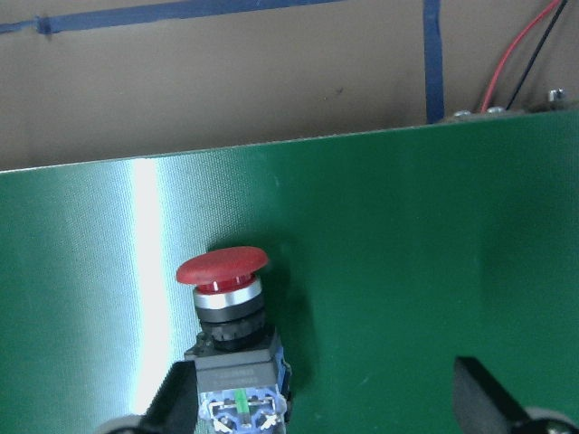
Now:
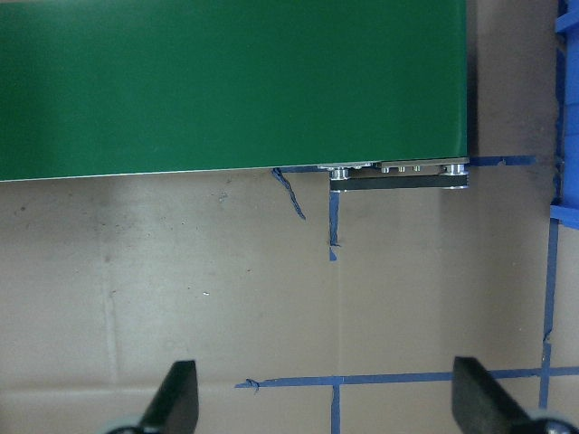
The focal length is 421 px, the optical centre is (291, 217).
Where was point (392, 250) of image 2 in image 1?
out of view
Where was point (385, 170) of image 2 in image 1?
out of view
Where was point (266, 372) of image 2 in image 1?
out of view
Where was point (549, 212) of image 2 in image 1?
out of view
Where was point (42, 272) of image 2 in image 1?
out of view
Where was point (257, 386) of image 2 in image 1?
out of view
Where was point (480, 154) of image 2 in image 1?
out of view
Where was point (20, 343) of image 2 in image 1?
out of view
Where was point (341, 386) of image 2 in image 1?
out of view
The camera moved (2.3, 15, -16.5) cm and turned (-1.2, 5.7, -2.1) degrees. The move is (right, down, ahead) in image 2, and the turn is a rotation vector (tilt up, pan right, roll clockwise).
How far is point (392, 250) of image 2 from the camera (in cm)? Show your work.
In image 1: out of view, so can't triangulate
Depth by eye ~ 45.5 cm
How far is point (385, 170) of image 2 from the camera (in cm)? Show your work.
In image 1: out of view, so can't triangulate
Depth by eye ~ 37.7 cm
